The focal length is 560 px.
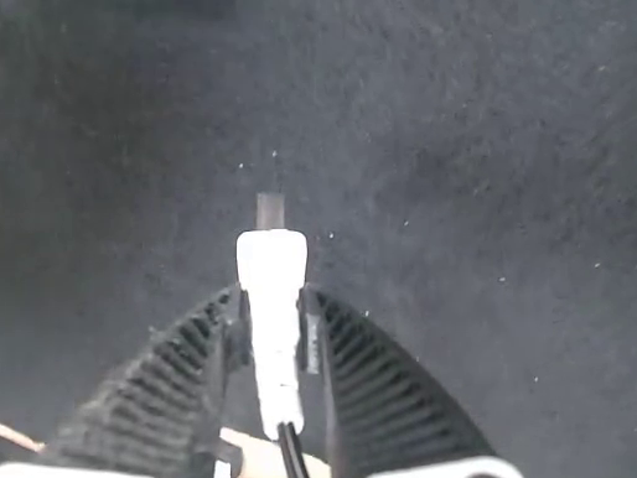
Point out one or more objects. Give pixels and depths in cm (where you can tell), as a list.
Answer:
- small white moulded-plastic two-prong plug (272, 337): 12.6 cm
- thin black cord (294, 461)

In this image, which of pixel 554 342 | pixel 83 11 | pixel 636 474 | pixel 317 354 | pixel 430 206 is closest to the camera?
pixel 317 354

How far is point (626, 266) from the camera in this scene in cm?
19.3

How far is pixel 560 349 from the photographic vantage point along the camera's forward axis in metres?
0.208

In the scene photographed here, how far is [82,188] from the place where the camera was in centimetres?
18.5

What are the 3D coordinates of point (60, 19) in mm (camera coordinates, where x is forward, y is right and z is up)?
(162, -76, 64)

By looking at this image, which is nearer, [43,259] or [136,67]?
[136,67]

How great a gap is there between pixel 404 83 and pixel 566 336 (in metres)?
0.110

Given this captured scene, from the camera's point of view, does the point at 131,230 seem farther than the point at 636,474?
No

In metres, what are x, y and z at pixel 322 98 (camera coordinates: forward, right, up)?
(0.171, 0.001, 0.043)

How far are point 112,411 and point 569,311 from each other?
0.540 feet

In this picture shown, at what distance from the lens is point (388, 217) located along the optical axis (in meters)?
0.187

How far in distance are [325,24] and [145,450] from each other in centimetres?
12.5

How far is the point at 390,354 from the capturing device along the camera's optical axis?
10.5cm

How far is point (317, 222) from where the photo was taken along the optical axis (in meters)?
0.189

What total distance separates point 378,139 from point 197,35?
62 mm

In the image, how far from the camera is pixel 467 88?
169 millimetres

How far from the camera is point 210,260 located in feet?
0.642
